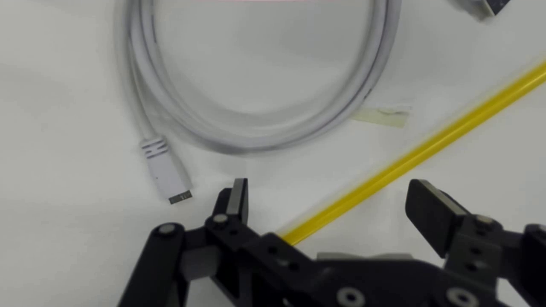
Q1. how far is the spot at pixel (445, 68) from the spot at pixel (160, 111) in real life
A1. 14.6 cm.

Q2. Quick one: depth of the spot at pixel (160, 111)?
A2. 14.4 cm.

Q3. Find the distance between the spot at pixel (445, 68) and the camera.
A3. 15.0 cm.

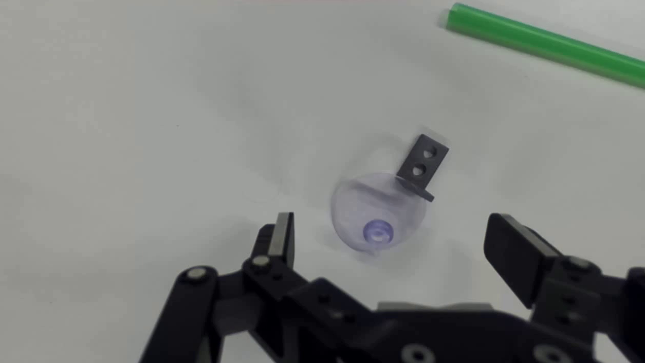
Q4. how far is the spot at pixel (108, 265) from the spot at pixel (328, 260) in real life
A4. 10.8 cm.

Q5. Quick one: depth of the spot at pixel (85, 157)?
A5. 16.0 cm.

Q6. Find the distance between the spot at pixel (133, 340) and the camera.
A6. 18.1 cm.

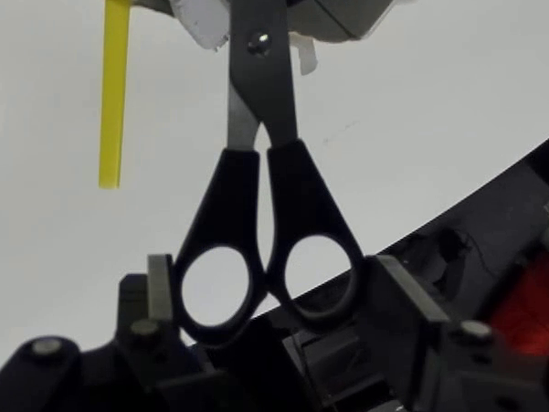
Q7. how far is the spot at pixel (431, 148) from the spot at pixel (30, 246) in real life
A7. 36.5 cm.

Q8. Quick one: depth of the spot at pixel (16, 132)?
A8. 33.2 cm.

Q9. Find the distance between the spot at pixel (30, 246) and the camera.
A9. 41.2 cm.

